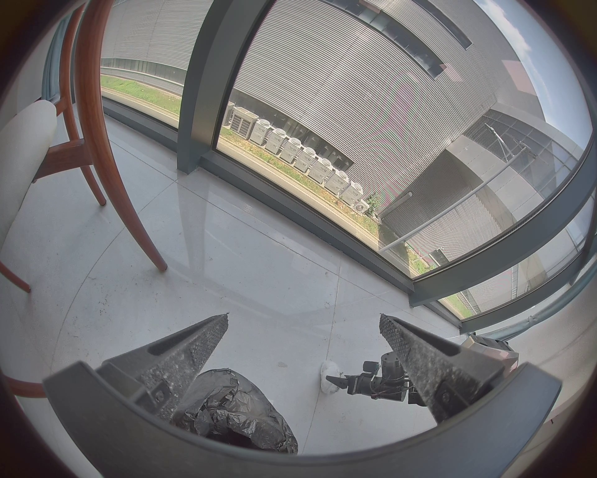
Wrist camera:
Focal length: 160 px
1. Which lies at the greater depth: the spot at pixel (418, 144) or the spot at pixel (351, 273)?
(a) the spot at pixel (418, 144) (b) the spot at pixel (351, 273)
b
2. Where along the depth axis is the spot at pixel (164, 262), counting from the camera?
(a) 35.4 cm (b) 77.1 cm (c) 16.3 cm
a
3. Of the spot at pixel (377, 272) and the spot at pixel (206, 200), which sits deeper in the scene?
(a) the spot at pixel (377, 272) (b) the spot at pixel (206, 200)
a
